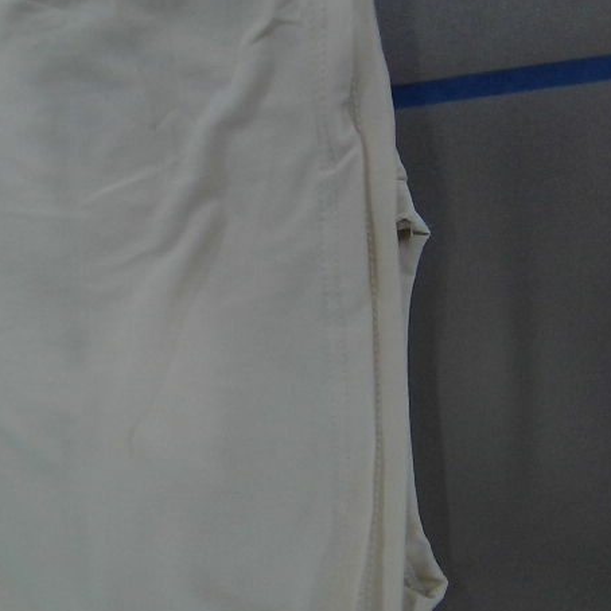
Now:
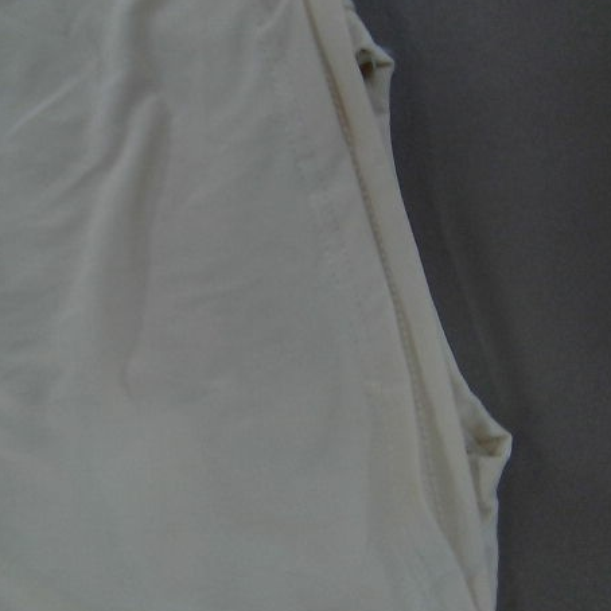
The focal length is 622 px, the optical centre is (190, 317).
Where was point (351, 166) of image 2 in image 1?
[370, 313]
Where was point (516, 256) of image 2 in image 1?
[492, 430]
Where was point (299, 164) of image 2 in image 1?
[326, 299]
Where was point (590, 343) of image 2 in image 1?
[536, 522]
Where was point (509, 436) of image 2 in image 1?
[446, 582]
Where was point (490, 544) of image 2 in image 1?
out of view
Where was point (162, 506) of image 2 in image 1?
[133, 556]
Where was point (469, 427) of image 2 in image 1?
[413, 563]
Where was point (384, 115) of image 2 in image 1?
[409, 276]
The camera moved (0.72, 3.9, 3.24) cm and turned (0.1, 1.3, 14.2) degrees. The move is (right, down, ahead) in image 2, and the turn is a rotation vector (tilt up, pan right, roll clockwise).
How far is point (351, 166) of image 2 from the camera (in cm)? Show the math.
Match in image 1: (370, 313)
Lens distortion: small
Corrected for the turn = (370, 313) rotated by (-0.1, -1.3, -14.2) degrees = (349, 272)
Parallax in y = 272 - 166 = 106 px
Pixels from centre = 272 - 317 = -45 px
Depth = (focal length * move down - pixels from centre * move ahead) / parallax = (622 * 3.9 - (-45) * 3.24) / 106 = (2425.8 - (-145.8)) / 106 = 2571.6 / 106 = 24.3 cm
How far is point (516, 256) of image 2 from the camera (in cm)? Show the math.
Match in image 1: (492, 430)
Lens distortion: small
Corrected for the turn = (492, 430) rotated by (-0.1, -1.3, -14.2) degrees = (493, 355)
Parallax in y = 355 - 256 = 99 px
Pixels from centre = 355 - 317 = 38 px
Depth = (focal length * move down - pixels from centre * move ahead) / parallax = (622 * 3.9 - 38 * 3.24) / 99 = (2425.8 - 123.12) / 99 = 2302.68 / 99 = 23.3 cm
